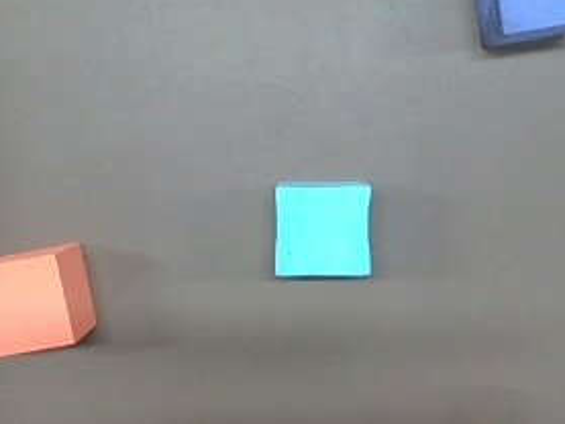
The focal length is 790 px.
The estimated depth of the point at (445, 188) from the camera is 564 mm.
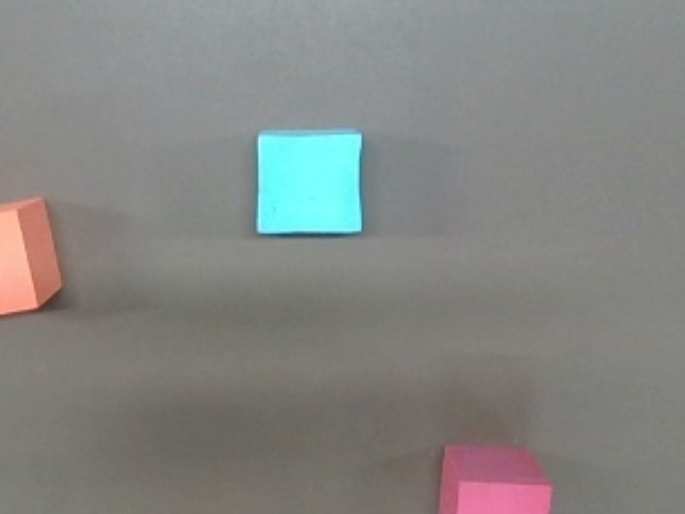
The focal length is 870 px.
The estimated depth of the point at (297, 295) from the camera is 584 mm.
